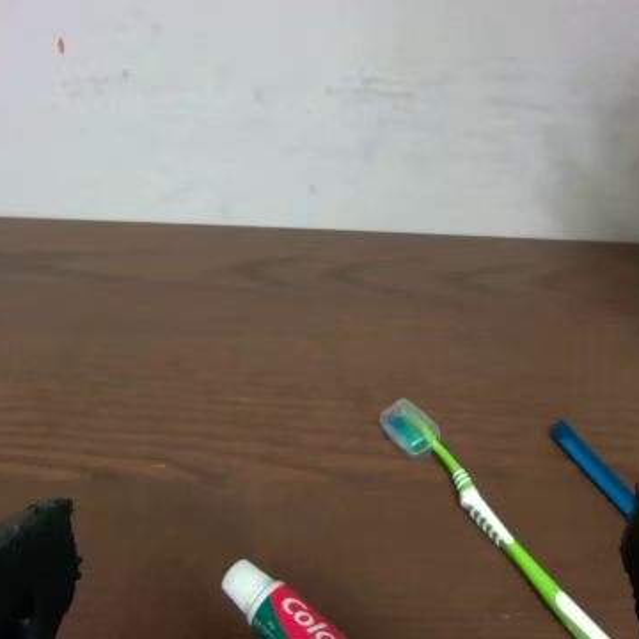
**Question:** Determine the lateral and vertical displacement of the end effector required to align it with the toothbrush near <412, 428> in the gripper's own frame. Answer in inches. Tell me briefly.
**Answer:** You'd move 2 inches right and 5 inches down.

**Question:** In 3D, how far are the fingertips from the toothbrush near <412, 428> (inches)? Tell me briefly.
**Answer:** Around 10 inches to the toothbrush near <412, 428>.

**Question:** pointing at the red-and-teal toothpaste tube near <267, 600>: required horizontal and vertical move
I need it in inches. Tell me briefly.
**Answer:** Just 1 inch to the left and 5 inches down.

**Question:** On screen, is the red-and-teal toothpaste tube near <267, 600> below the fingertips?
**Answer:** Yes.

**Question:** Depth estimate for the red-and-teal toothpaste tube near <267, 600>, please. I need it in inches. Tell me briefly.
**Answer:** 9 inches, roughly.

